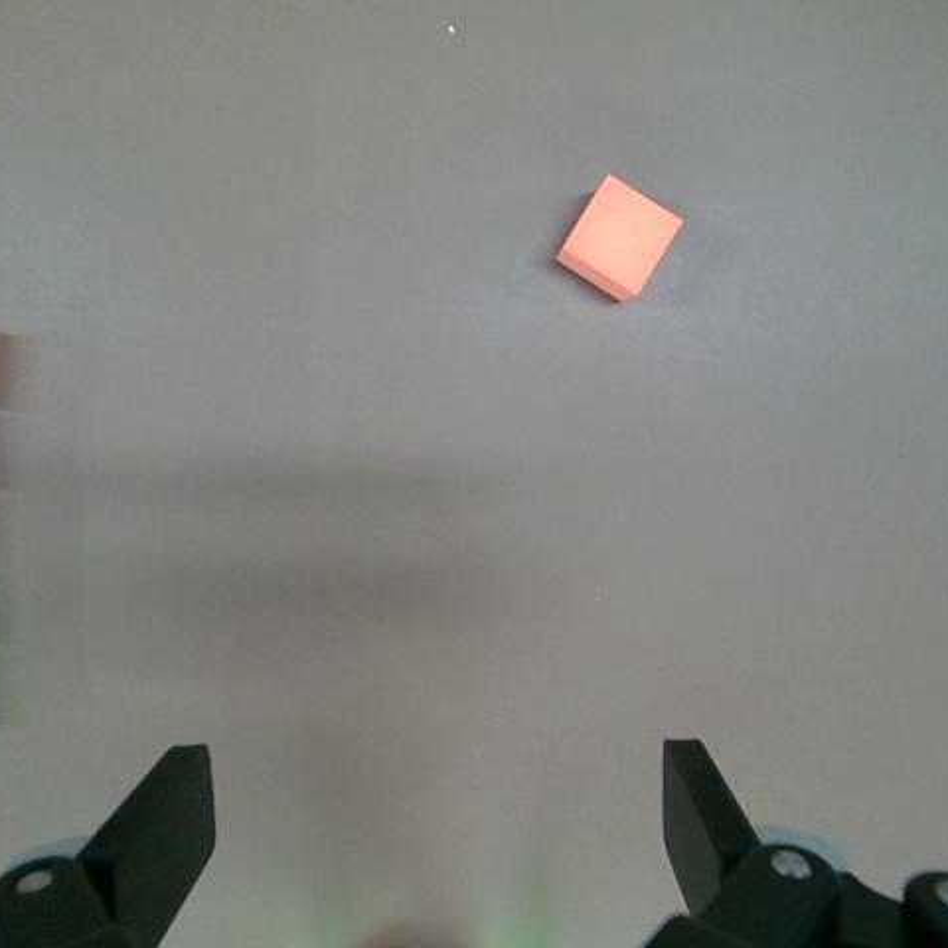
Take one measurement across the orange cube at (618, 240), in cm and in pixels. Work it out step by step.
True span: about 6.3 cm
Edge pixels: (579, 216), (656, 263)
Span in the image = sqrt((656 - 579)^2 + (263 - 216)^2) = 90 px
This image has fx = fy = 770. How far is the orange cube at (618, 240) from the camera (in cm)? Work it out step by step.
Distance from the camera = focal length * true span / span in the image = 770 * 6.3 / 90 = 53.9 cm
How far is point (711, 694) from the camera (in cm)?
64.0
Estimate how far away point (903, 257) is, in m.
0.584
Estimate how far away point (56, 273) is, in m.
0.595
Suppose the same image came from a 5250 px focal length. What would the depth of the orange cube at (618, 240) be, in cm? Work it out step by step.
Distance from the camera = focal length * true span / span in the image = 5250 * 6.3 / 90 = 367.5 cm
